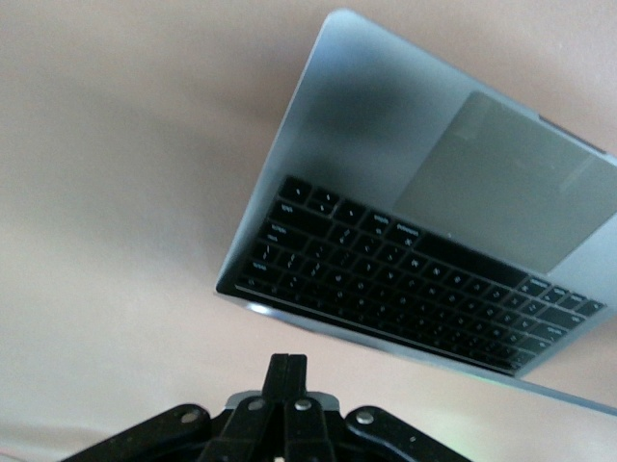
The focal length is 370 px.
The keyboard at (386, 261) lies at roughly 0.27 m from the camera.
Pixel (27, 164) lies at roughly 0.23 m from the camera.
Pixel (486, 349) lies at roughly 0.33 m from the camera.
Pixel (243, 248) lies at roughly 0.26 m from the camera.
Pixel (379, 240) lies at roughly 0.25 m from the camera.
Pixel (357, 419) lies at roughly 0.11 m from the camera.
Judging by eye, pixel (120, 192) is 0.24 m from the camera.
